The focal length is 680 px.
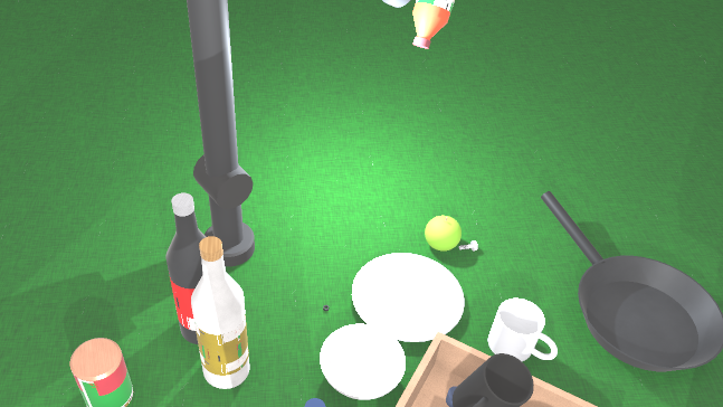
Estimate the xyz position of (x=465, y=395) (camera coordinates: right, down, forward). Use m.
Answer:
(0.149, 0.277, 0.981)

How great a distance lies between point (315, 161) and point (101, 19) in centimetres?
83.3

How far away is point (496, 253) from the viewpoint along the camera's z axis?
131.5 centimetres

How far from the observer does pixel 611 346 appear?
1126mm

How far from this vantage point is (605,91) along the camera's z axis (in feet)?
5.70

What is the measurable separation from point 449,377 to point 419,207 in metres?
0.40

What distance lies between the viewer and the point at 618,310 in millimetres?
1233

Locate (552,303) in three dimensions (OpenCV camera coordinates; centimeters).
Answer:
(34.1, 18.0, 123.7)

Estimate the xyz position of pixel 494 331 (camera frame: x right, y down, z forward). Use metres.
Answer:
(0.218, 0.212, 1.131)

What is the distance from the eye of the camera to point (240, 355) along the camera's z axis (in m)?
1.02

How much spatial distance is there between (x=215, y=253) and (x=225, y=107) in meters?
0.26

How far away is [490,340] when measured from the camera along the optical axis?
115.5cm

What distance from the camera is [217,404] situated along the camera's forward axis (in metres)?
1.04

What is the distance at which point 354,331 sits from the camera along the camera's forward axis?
1.12 m

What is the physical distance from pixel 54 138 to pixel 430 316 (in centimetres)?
91.9

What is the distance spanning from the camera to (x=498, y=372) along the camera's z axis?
1007 mm
